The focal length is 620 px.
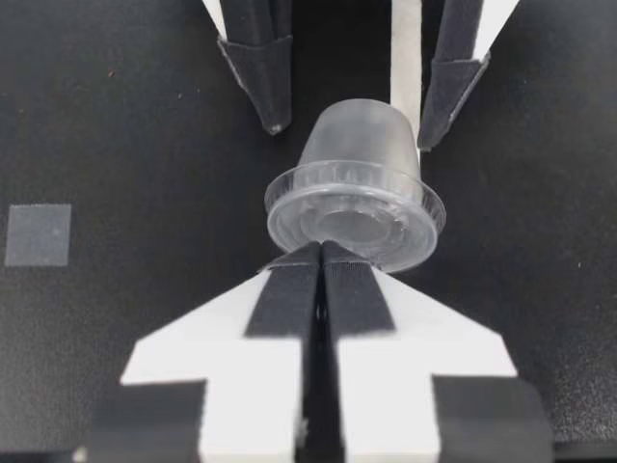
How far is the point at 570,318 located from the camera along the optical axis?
0.173 metres

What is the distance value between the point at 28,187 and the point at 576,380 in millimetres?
168

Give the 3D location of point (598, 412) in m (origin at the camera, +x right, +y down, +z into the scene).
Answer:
(0.074, 0.051, 0.169)

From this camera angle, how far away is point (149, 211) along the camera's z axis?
182mm

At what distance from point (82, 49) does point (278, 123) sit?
70 mm

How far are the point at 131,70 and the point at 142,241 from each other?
53mm

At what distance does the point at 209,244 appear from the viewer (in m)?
0.179

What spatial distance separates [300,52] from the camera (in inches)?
7.39

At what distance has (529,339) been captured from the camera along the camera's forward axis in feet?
0.565

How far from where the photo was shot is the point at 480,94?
18.4cm

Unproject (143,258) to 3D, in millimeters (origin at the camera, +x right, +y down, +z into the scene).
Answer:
(-54, 9, 179)

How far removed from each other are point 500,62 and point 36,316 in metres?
0.156

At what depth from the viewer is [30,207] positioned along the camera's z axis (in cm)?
18.3

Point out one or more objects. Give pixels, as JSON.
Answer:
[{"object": "cup", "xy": [357, 184]}]

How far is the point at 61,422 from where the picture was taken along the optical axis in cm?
17.2
